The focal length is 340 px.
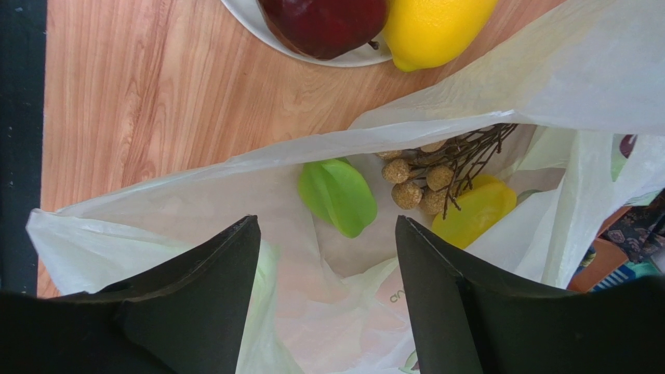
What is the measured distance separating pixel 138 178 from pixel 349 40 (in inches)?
8.48

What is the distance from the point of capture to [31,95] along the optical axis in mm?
242

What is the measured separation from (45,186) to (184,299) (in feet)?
0.95

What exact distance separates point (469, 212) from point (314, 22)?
219 mm

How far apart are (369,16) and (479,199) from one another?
198mm

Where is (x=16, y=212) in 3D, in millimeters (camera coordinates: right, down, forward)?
(-274, 23, 292)

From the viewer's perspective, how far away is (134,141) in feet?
0.88

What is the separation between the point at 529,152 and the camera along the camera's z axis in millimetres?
335

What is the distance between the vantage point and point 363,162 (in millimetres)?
312

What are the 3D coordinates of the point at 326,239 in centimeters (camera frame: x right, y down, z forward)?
(-0.2, 5.6, 35.1)

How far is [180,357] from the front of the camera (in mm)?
76

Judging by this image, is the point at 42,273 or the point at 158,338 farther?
the point at 42,273

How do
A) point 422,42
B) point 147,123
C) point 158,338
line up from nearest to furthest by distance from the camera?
point 158,338 → point 422,42 → point 147,123

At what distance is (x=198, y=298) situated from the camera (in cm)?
8.4

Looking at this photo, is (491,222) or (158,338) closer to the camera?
(158,338)

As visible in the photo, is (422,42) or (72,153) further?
(72,153)

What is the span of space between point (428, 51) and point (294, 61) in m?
0.10

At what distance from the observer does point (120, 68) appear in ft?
0.78

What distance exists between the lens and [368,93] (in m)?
0.28

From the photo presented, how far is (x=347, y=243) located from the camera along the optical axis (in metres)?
0.36

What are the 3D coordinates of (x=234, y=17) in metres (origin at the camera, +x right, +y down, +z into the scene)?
(-0.066, -0.117, 0.232)

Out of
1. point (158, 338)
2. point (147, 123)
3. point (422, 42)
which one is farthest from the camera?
point (147, 123)

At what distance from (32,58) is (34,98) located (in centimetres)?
3.0
